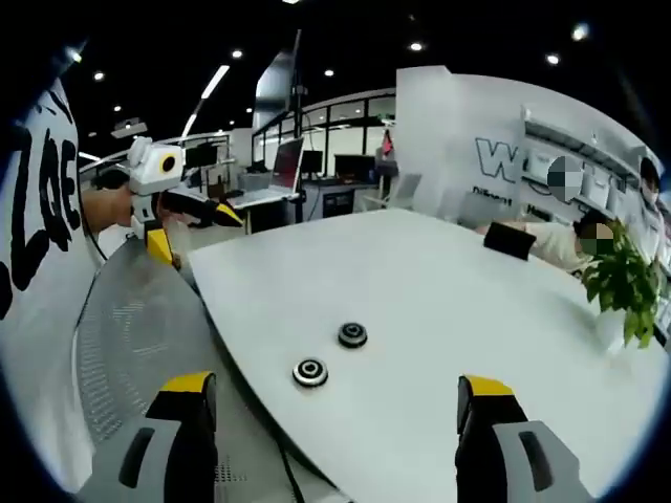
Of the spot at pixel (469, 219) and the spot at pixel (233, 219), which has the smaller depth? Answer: the spot at pixel (233, 219)
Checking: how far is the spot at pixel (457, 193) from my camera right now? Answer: 2.24 m
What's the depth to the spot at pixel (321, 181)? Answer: 2.38 m
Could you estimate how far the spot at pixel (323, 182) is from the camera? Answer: 2.33 m
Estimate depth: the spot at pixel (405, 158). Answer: 2.47 m
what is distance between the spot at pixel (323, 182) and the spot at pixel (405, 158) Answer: 1.11 m
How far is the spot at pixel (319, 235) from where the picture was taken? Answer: 0.76 m
